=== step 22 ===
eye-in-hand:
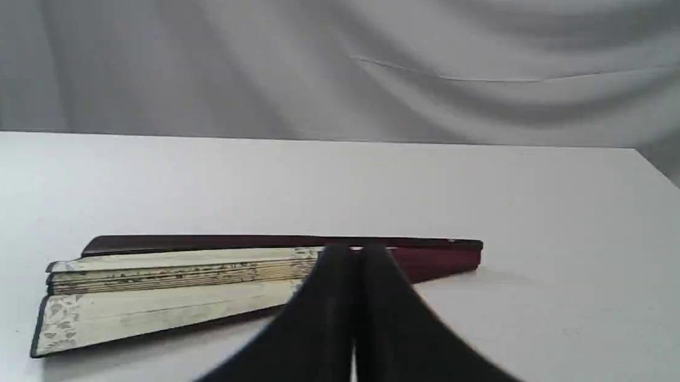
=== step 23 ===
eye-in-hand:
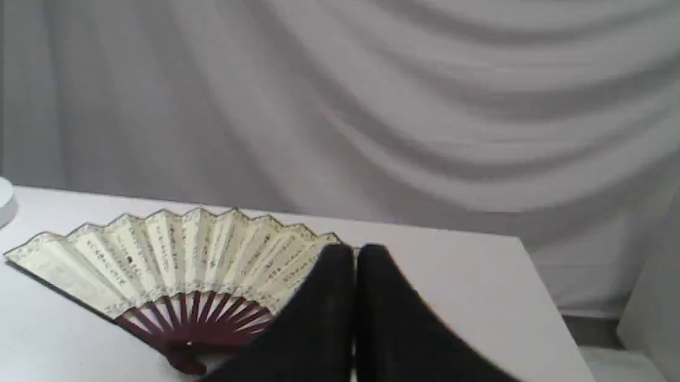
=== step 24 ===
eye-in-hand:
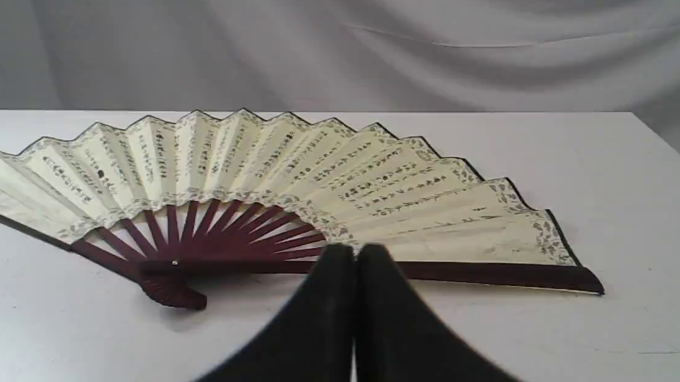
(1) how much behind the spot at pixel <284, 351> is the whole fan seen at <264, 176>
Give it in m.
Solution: 0.47
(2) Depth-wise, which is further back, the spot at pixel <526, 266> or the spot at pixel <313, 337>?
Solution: spot at pixel <526, 266>
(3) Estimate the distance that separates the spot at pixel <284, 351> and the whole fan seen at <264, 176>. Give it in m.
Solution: 0.48
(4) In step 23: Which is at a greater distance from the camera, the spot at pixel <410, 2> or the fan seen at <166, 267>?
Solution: spot at pixel <410, 2>
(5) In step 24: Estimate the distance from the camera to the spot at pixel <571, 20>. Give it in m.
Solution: 1.35
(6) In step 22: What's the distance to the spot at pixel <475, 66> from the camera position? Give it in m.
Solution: 1.40
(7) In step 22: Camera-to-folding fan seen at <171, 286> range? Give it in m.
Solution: 0.44
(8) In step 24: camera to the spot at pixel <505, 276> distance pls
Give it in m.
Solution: 0.42
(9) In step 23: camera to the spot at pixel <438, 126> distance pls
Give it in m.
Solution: 1.65
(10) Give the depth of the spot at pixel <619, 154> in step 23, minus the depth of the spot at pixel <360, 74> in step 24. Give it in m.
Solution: 0.23
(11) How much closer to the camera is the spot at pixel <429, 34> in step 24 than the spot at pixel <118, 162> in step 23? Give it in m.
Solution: 0.32
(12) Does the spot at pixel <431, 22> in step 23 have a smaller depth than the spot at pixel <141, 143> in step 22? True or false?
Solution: false
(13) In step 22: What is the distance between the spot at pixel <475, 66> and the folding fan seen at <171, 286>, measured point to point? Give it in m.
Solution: 1.14
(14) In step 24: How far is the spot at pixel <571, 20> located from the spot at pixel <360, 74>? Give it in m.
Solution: 0.55
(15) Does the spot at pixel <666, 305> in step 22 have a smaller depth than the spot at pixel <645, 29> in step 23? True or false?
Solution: true
